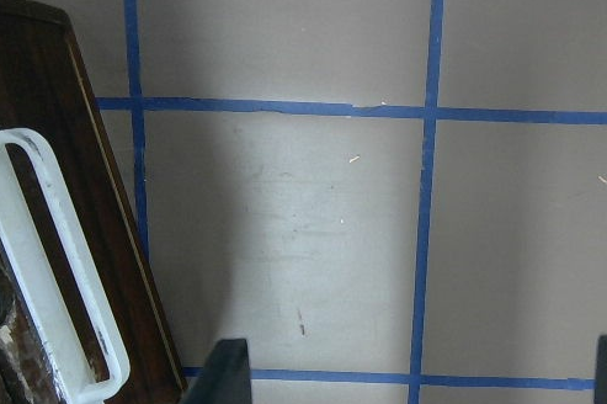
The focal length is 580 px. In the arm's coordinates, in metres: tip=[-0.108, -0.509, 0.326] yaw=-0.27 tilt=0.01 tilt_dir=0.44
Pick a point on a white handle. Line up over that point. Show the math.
White handle: pixel (84, 395)
Where the gripper would land: (398, 180)
Gap right in the picture ~ -0.188 m
Gap up in the picture ~ -0.100 m
Picture right, in the arm's axes = (cos(yaw), sin(yaw)) = (cos(-0.27), sin(-0.27)) = (0.964, -0.267)
Picture up, in the arm's axes = (-sin(yaw), cos(yaw)) = (0.267, 0.964)
Move = gap right * picture right + gap up * picture up = -0.188 * (0.964, -0.267) + (-0.100) * (0.267, 0.964) = (-0.208, -0.046) m
Goal = tip + move = (-0.108, -0.509) + (-0.208, -0.046) = (-0.316, -0.555) m
Distance to move = sqrt((-0.208)**2 + (-0.046)**2) = 0.213 m
Lined up before the move (within 0.02 m)? 0.213 >= 0.02, so no
